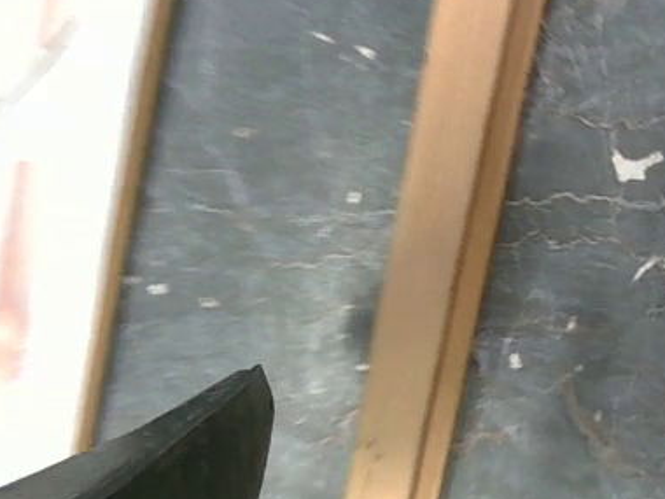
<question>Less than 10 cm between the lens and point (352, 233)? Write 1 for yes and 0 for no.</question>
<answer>0</answer>
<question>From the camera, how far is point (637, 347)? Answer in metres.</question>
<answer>Roughly 0.162 m.</answer>
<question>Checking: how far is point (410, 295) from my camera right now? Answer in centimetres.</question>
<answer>17.4 cm from the camera.</answer>
